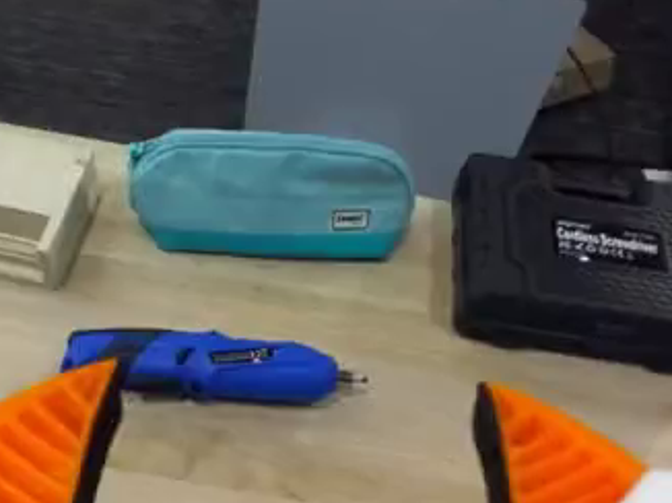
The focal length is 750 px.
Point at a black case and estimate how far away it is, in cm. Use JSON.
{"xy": [629, 299], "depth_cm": 58.2}
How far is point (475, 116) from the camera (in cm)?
149.6
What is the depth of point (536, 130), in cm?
209.4
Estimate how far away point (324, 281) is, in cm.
64.5
